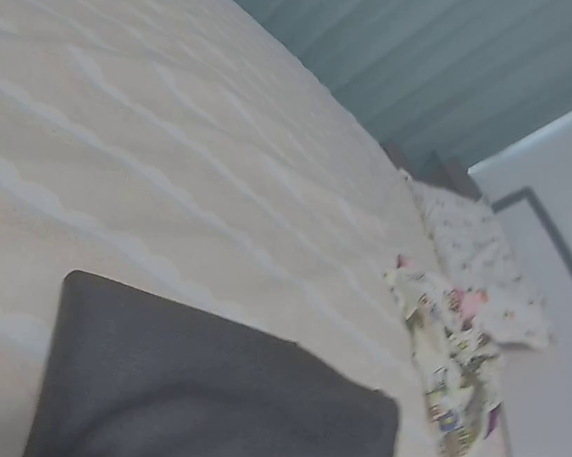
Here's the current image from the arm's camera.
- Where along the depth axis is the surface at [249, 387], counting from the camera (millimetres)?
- 191 millimetres
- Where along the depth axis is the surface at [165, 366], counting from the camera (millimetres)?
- 148 millimetres
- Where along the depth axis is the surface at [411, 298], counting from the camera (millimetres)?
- 592 millimetres
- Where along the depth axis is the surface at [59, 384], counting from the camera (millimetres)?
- 107 millimetres
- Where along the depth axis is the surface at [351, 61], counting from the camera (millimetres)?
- 1574 millimetres
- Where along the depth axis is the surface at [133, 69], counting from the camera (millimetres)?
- 324 millimetres
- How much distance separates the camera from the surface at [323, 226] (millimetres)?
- 475 millimetres
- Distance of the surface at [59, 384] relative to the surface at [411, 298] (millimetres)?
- 563 millimetres
